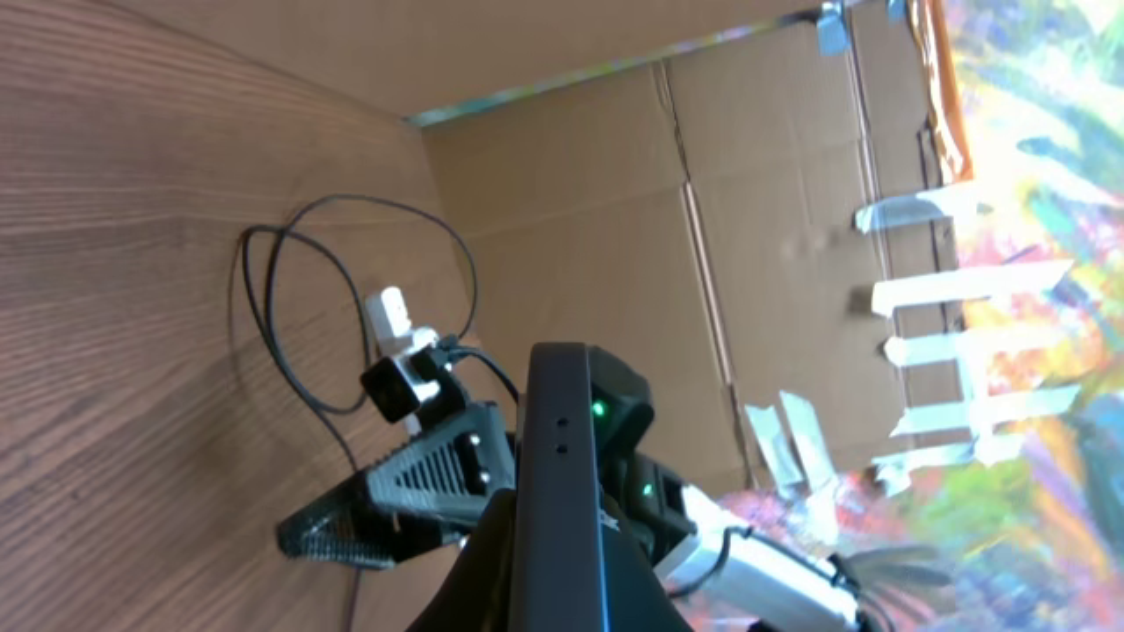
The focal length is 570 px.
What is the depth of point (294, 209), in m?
0.570
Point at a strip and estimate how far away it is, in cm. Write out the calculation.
Location: (980, 281)
Edges: (872, 301), (1070, 268)
Size in pixels = sqrt((1070 - 872)^2 + (301 - 268)^2) = 201 px
Real size ≈ 33.5 cm
Distance = focal length * real size / size in pixels = 570 * 33.5 / 201 = 95.0 cm
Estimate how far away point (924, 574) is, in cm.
109.9
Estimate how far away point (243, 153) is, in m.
0.509
